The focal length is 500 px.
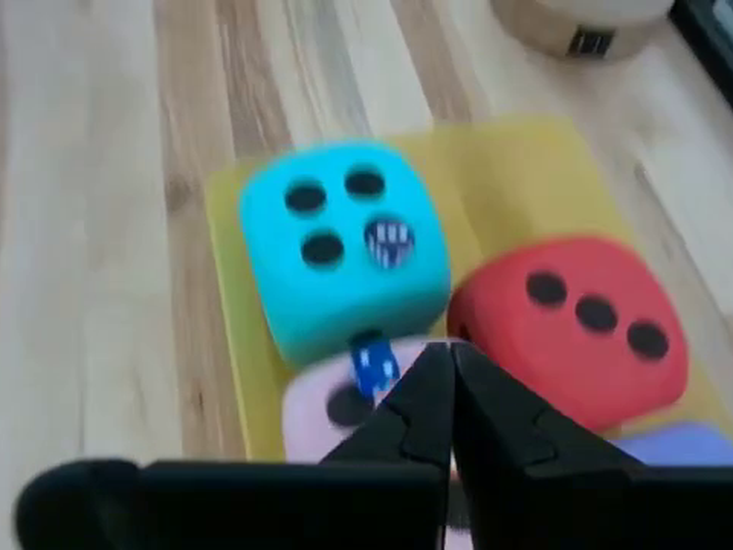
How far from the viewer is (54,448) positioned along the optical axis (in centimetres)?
24.3

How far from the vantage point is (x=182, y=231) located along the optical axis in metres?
0.296

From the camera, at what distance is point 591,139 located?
0.335m

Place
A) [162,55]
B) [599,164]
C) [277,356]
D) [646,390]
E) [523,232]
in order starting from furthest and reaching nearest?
[162,55] > [599,164] > [523,232] > [277,356] > [646,390]

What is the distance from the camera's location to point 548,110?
1.133ft

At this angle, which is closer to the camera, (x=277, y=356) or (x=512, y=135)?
(x=277, y=356)

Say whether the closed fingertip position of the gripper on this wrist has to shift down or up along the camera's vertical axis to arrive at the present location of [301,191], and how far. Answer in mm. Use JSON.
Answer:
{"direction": "up", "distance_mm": 54}

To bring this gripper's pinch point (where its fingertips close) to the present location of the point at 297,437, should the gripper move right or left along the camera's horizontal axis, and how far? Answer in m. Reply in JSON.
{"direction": "left", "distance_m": 0.043}

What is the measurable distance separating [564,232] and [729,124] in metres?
0.173

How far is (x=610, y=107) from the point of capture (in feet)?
1.143

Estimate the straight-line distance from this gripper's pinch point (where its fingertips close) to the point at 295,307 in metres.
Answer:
0.099

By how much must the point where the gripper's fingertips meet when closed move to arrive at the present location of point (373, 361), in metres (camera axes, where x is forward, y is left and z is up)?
(0.066, 0.017, -0.011)

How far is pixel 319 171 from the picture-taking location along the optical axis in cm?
21.4

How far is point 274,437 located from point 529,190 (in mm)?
212

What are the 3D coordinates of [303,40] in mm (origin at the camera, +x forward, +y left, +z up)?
(368, 45, 170)

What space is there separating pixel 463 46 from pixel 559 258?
0.238 meters

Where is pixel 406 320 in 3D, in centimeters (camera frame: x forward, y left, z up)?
(20.5, -1.7, -1.9)

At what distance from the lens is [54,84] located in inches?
13.47

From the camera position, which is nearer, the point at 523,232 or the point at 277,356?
the point at 277,356

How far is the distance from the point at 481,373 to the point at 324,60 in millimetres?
326

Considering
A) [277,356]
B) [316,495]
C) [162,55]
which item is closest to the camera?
[316,495]

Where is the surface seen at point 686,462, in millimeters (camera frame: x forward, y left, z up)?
(165, -112, -66)

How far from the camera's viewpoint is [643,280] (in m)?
0.196

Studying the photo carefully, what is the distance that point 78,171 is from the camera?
313mm

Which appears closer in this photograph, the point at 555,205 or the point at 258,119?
the point at 555,205

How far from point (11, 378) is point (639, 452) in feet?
0.933

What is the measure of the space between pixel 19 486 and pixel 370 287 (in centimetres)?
18.7
